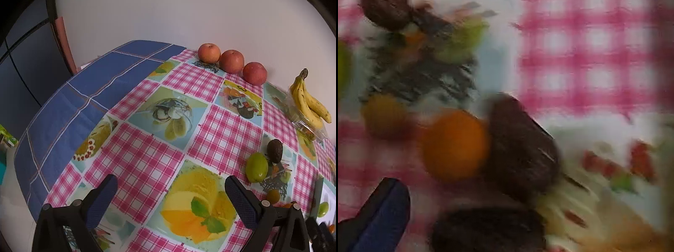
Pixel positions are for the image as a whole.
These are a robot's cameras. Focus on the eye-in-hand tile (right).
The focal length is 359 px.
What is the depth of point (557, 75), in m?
0.202
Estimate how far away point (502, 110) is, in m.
0.175
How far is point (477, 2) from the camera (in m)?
0.232
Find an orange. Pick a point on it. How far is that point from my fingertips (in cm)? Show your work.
Where the fingertips would meet: pixel (547, 181), depth ≈ 12.9 cm
Orange: pixel (452, 142), depth ≈ 15.9 cm
Ahead = object depth − fingertip depth = 15.9 − 12.9 = 3.0 cm
Right of the fingertips ≈ -4.3 cm
Down from the fingertips ≈ -0.9 cm
Total distance = √(ahead² + right² + down²) = √(3.0² + (-4.3)² + (-0.9)²) = 5.3 cm
